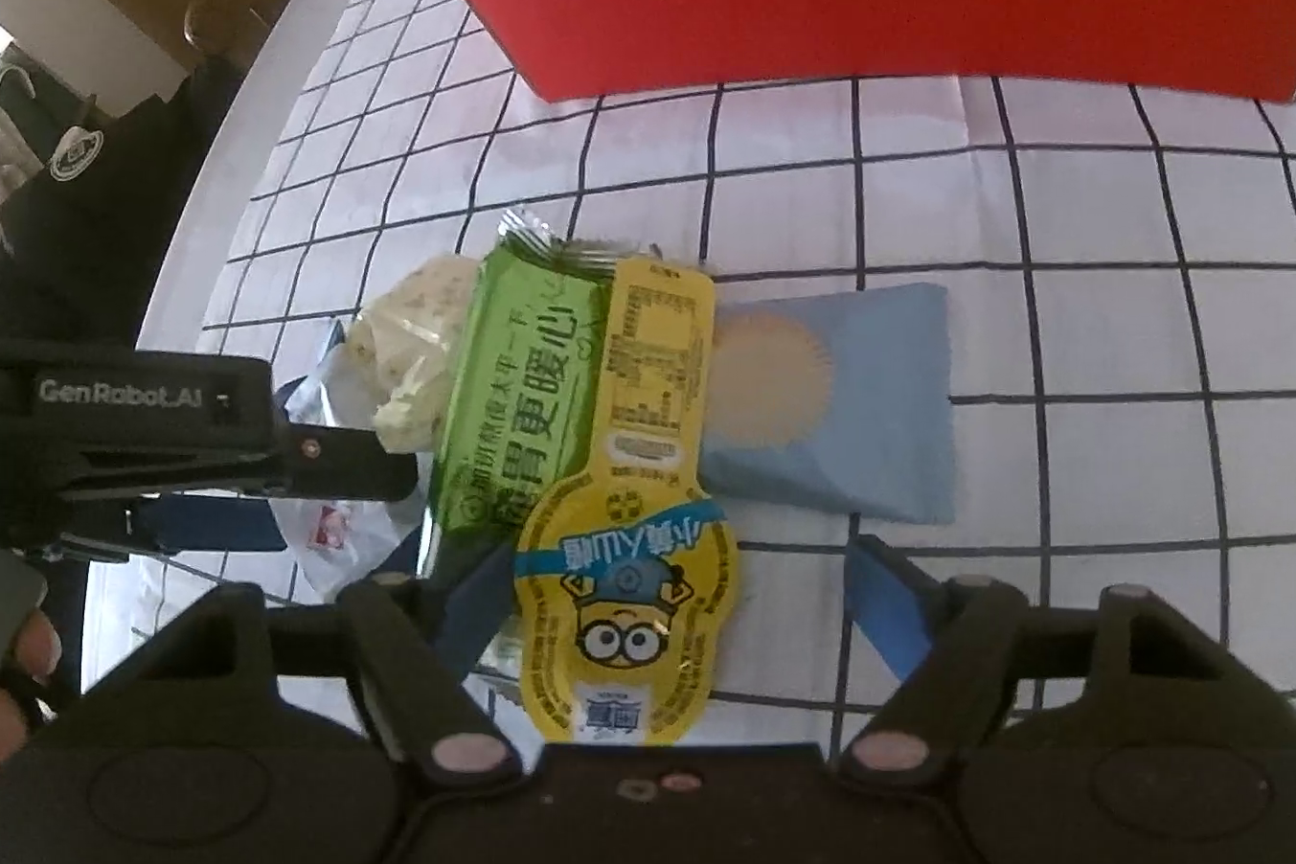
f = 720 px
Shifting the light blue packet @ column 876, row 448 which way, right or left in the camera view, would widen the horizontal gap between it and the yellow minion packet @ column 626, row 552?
Right.

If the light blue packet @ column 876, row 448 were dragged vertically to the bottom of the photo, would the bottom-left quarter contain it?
No.

